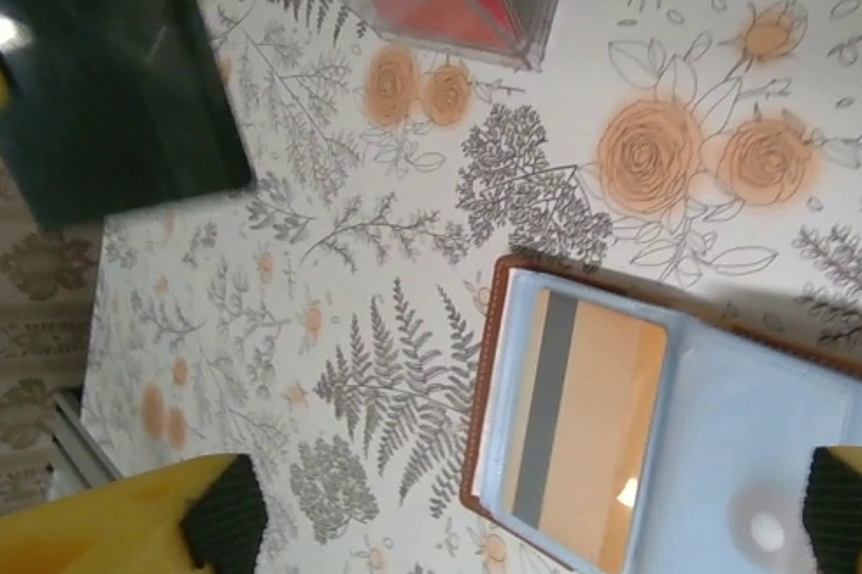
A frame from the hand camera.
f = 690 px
In the approach direction, what's the distance between the fingertips and the dark rectangle at (93, 32), in cm? Digits only.
8.6
Find how much the dark rectangle at (93, 32) is above or below the end effector axis, per the wrist camera. Report lengths in cm. Digits only. Positive means down.
-4.6
How far sideways must you move the gripper to be aligned with the dark rectangle at (93, 32), in cm? Digits only. Positive means left.
9.8
